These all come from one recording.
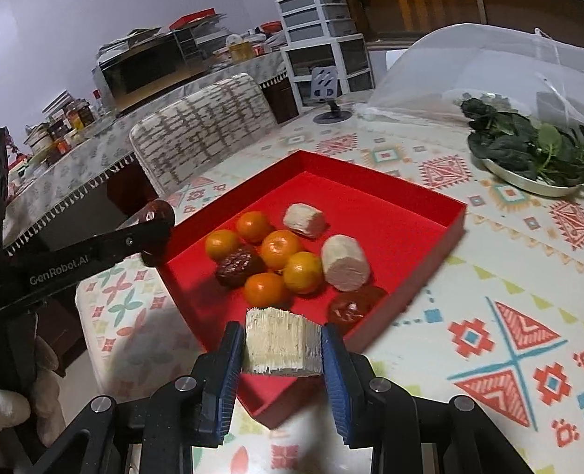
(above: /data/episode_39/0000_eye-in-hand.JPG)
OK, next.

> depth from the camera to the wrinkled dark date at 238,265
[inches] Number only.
9.6
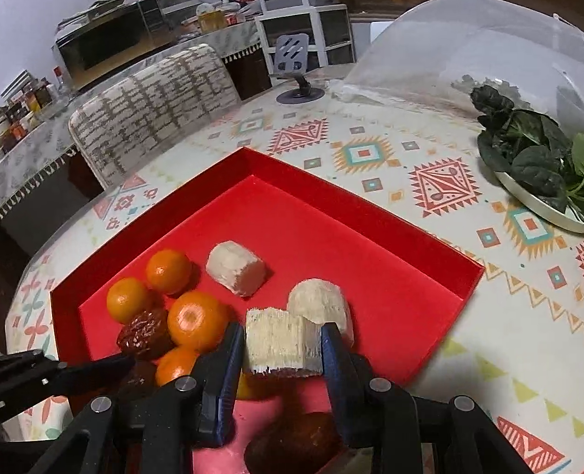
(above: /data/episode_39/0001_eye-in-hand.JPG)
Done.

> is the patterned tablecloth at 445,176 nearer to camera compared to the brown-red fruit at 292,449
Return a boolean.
False
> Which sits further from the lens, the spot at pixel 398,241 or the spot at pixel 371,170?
spot at pixel 371,170
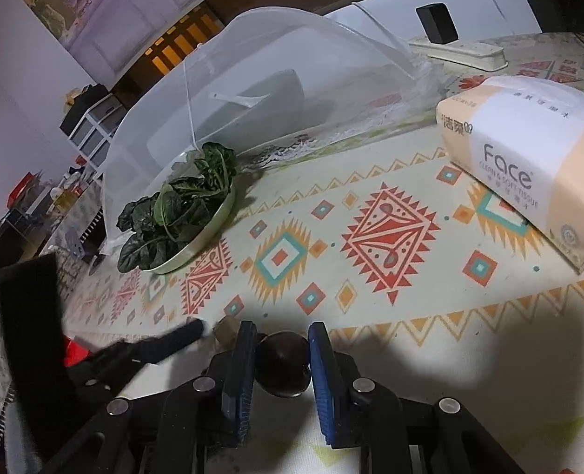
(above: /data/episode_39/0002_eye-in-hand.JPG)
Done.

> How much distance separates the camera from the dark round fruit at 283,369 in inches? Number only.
4.1
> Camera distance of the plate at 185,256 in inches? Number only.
12.0
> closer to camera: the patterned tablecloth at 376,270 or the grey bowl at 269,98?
patterned tablecloth
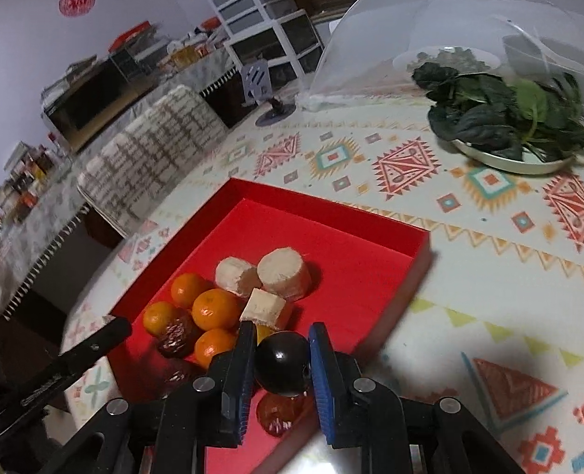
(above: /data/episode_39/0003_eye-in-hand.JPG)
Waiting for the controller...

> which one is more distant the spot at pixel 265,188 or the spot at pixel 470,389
spot at pixel 265,188
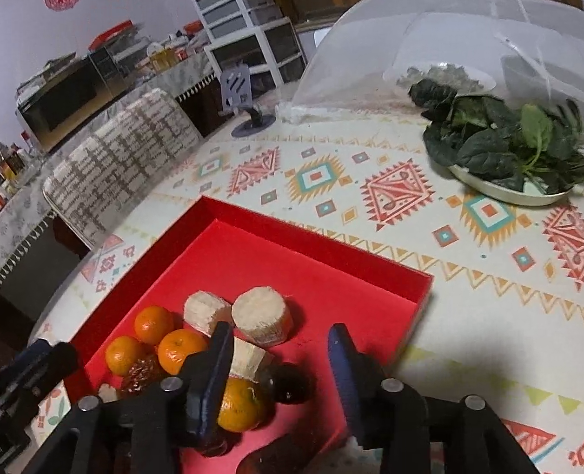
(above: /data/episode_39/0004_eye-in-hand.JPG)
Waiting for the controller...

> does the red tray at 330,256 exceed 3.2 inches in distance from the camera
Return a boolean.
True
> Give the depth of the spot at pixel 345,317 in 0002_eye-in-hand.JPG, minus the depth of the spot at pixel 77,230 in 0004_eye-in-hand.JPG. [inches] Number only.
-12.8
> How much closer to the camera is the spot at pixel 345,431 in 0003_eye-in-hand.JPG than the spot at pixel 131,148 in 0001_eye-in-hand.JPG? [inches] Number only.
18.3
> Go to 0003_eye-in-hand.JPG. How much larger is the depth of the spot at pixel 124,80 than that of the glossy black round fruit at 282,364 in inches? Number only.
36.1
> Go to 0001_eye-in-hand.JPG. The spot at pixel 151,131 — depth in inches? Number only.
21.5
